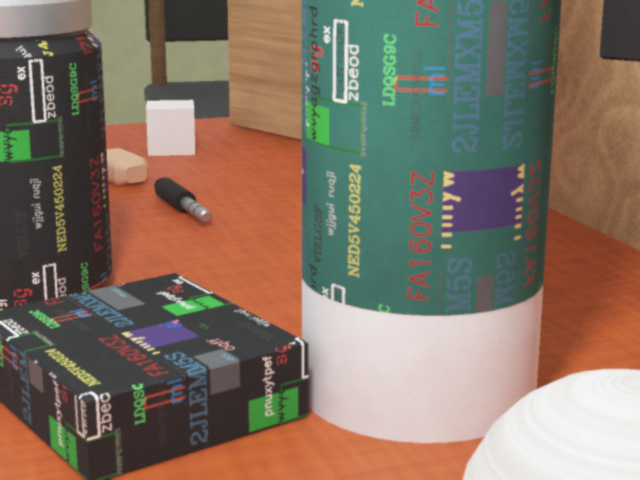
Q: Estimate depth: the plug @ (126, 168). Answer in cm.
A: Around 62.7 centimeters.
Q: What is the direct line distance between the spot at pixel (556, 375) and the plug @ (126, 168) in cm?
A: Approximately 31.2 centimeters.
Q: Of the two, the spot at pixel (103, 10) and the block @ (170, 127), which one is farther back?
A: The spot at pixel (103, 10) is further away.
